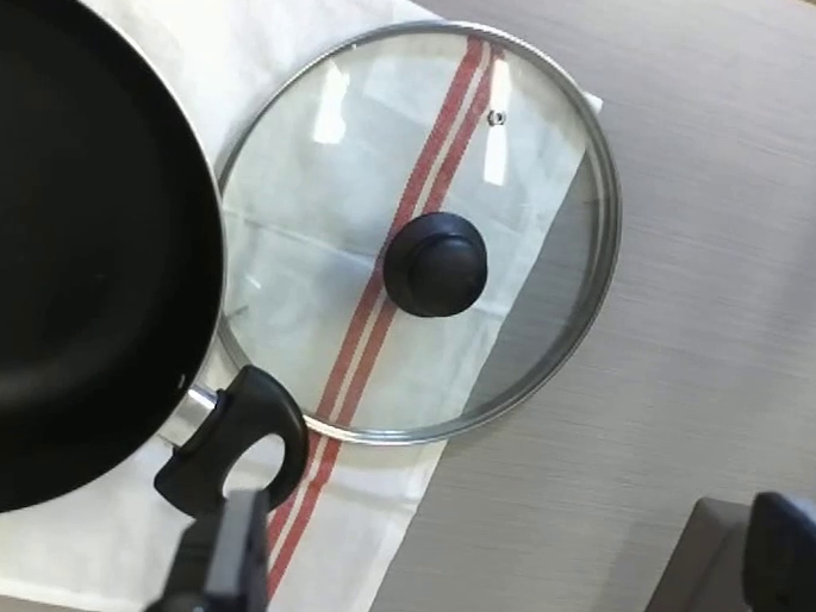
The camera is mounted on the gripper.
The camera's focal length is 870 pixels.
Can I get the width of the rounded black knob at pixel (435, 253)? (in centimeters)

5.6 centimeters.

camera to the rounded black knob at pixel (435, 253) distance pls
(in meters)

0.461 meters.

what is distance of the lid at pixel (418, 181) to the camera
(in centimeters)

49.2 centimeters.

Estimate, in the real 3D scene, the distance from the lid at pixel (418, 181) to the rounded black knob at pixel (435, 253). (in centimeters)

5.6 centimeters.

